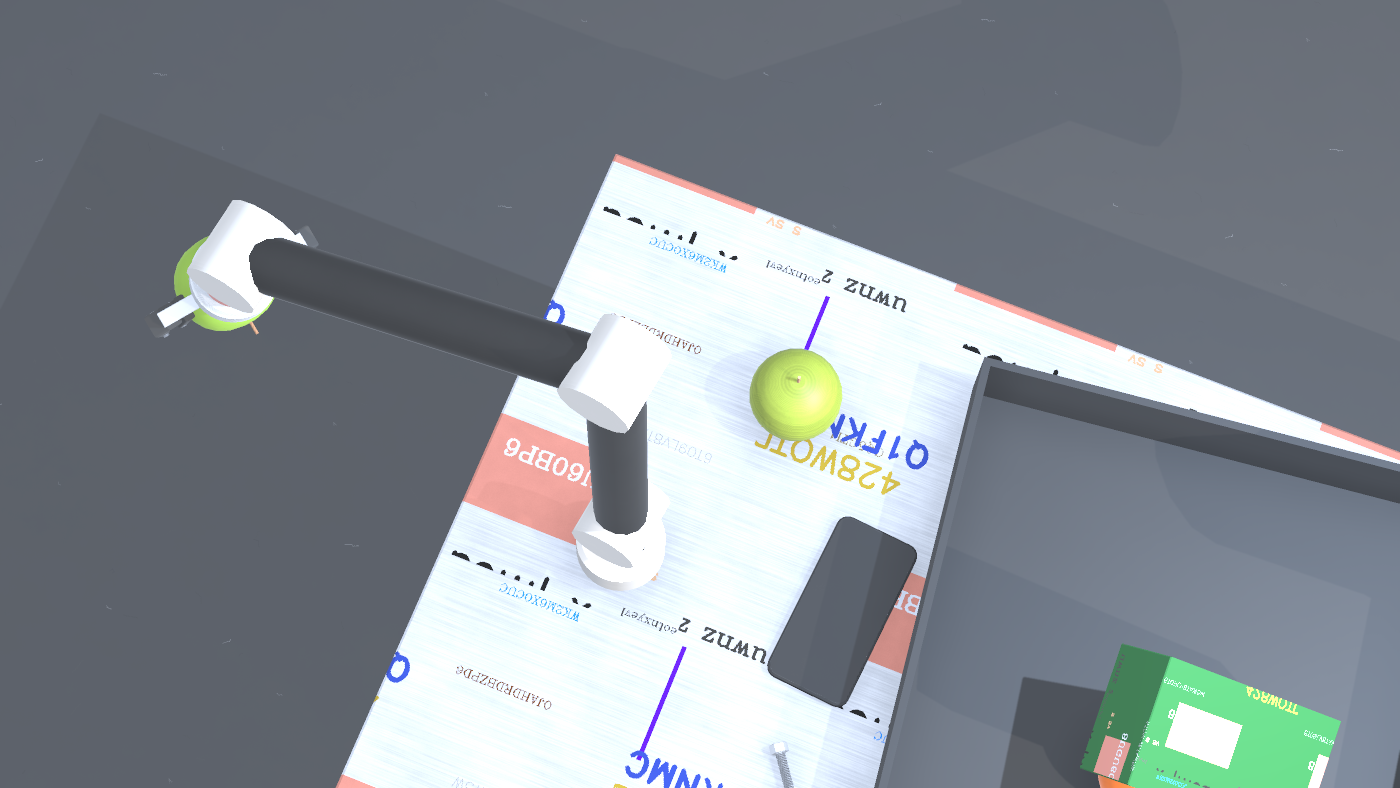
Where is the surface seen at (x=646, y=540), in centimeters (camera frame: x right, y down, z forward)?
(-4.0, 10.9, 216.8)

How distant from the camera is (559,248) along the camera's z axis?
9.998 feet

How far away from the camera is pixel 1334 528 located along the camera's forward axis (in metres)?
2.283

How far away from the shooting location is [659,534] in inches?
87.86

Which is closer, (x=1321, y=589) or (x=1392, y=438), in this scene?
(x=1321, y=589)

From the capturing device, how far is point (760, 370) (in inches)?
88.93

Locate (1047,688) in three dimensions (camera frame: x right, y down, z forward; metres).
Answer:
(0.268, 0.227, 2.236)

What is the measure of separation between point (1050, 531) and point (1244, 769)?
0.266 meters

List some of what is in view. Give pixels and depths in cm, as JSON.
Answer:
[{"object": "bolt", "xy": [782, 762], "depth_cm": 220.6}]

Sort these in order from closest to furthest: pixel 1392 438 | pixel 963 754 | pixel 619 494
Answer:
pixel 619 494 < pixel 963 754 < pixel 1392 438

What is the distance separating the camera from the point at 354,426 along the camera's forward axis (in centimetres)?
298.0

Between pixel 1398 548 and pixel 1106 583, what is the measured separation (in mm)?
233

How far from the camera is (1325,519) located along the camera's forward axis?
2285mm

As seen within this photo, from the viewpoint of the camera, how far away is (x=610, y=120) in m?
3.094

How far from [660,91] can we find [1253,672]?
1.120m

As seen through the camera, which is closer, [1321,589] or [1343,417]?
[1321,589]

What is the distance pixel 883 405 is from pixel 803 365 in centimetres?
9.5

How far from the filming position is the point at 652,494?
2.160 meters
